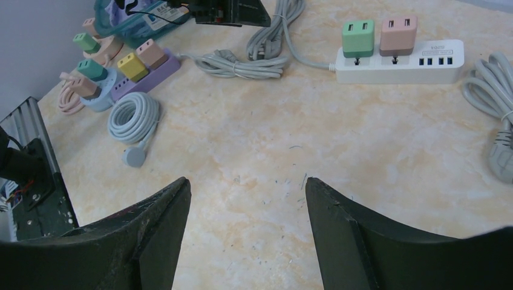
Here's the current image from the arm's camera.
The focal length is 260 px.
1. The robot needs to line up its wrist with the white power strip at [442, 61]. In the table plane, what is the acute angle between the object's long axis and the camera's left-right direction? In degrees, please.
around 15 deg
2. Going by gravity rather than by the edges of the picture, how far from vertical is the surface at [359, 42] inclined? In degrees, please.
around 1 deg
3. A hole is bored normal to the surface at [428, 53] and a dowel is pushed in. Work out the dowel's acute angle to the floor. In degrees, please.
around 88 deg
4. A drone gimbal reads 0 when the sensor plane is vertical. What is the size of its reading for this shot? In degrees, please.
around 56 deg
